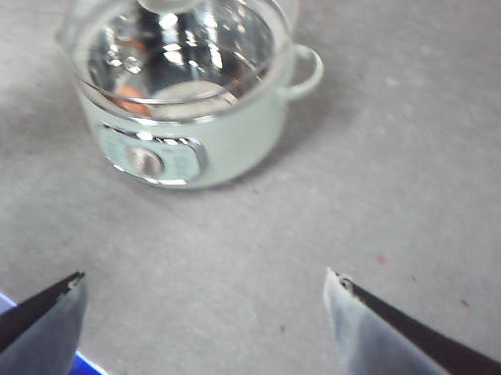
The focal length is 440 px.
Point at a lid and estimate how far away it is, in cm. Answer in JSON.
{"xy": [162, 56], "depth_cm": 54.9}
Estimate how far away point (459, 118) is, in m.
0.560
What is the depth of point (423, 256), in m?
0.471
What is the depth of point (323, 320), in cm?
44.5
